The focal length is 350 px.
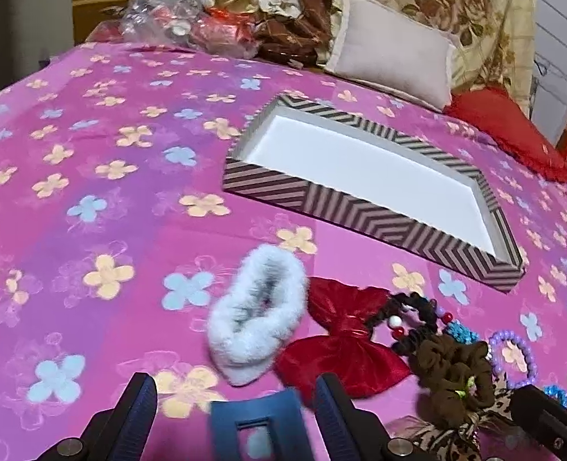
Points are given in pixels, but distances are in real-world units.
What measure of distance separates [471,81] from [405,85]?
1.060ft

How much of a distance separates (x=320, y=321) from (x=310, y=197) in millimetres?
122

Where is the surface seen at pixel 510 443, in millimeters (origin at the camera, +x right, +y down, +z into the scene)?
(190, 153, 192)

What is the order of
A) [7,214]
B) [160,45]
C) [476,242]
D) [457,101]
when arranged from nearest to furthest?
1. [7,214]
2. [476,242]
3. [160,45]
4. [457,101]

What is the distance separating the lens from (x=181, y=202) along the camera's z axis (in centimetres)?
31.1

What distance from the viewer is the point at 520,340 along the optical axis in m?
0.269

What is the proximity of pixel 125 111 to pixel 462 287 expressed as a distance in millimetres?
489

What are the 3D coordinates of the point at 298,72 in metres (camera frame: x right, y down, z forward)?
(0.046, -0.375, 0.762)

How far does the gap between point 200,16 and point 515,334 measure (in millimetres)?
1054

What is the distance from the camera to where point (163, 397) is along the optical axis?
17.6 cm

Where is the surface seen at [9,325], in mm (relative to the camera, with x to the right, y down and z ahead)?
(-191, 59, 180)

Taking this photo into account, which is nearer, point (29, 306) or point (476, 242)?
point (29, 306)

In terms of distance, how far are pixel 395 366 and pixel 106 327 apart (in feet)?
0.626

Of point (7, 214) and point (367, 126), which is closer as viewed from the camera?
point (7, 214)

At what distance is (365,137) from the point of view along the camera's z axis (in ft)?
1.613

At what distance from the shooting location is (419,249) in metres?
0.321

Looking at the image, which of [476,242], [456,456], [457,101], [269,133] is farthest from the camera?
[457,101]

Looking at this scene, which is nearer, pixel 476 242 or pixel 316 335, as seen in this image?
pixel 316 335

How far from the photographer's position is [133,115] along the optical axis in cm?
44.5

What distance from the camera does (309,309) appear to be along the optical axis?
24.2cm

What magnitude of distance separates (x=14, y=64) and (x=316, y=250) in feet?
5.860

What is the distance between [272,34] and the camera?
0.898 meters

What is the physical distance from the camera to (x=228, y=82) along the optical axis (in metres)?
0.608
